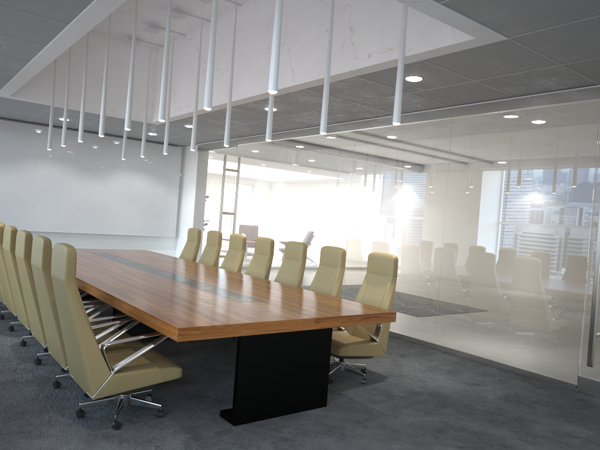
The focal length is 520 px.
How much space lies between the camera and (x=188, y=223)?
1407cm

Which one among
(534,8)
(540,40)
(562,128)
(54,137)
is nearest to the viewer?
(534,8)

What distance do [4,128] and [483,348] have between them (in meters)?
11.0

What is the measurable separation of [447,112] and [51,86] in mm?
7053

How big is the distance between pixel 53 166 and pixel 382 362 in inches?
377

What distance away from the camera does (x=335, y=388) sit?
5.42 meters

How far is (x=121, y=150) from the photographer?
43.8 ft

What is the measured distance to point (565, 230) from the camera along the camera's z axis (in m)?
6.14

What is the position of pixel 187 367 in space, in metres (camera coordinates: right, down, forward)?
(-1.24, 1.58, 5.74)

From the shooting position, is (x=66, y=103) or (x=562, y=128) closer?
(x=562, y=128)

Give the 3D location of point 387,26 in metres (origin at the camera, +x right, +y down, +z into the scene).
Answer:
(0.94, -2.14, 5.60)

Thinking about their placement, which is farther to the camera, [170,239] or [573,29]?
[170,239]

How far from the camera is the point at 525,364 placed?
21.1 feet

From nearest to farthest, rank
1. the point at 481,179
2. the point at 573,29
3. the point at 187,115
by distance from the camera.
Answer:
the point at 573,29 < the point at 481,179 < the point at 187,115

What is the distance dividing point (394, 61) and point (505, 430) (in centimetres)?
379

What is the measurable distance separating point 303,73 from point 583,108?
3.38m

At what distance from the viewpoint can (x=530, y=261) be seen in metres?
6.45

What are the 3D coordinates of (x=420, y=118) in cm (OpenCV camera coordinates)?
(184, -162, 790)

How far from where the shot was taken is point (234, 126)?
10.5m

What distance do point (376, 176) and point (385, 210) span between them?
61 cm

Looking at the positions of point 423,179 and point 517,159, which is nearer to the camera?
point 517,159

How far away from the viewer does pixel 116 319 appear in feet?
21.7

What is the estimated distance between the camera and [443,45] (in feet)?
16.4
